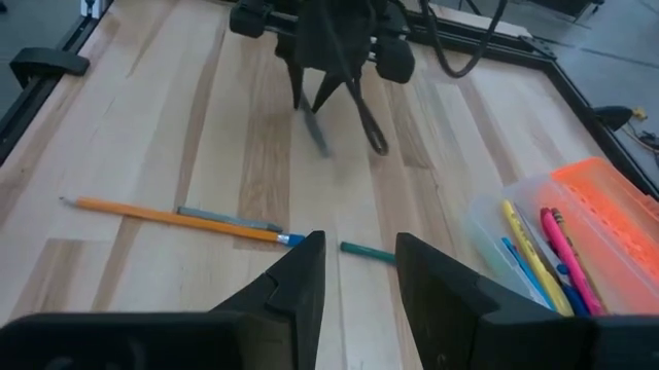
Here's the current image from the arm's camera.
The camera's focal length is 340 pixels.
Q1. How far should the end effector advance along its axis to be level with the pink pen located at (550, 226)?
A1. The pink pen located at (550, 226) is 8.8 inches ahead.

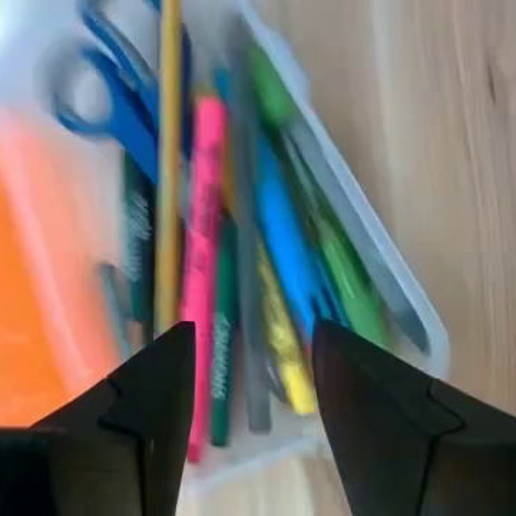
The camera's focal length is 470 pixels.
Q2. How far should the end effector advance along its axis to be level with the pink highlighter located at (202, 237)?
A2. The pink highlighter located at (202, 237) is 2.7 inches ahead.

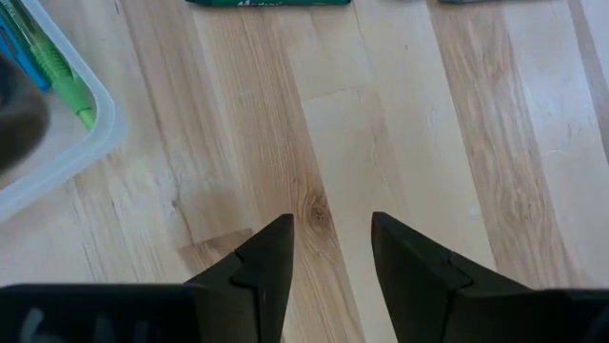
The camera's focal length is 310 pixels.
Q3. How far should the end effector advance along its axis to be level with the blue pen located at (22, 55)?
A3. The blue pen located at (22, 55) is 2.3 inches ahead.

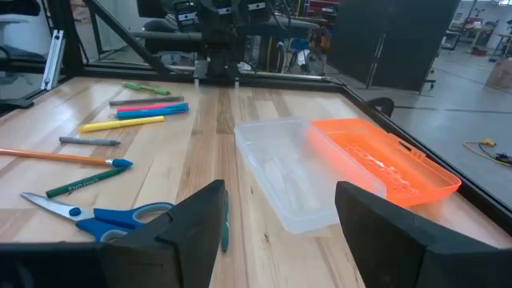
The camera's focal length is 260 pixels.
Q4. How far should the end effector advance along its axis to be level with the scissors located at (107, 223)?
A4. The scissors located at (107, 223) is 4.8 inches ahead.

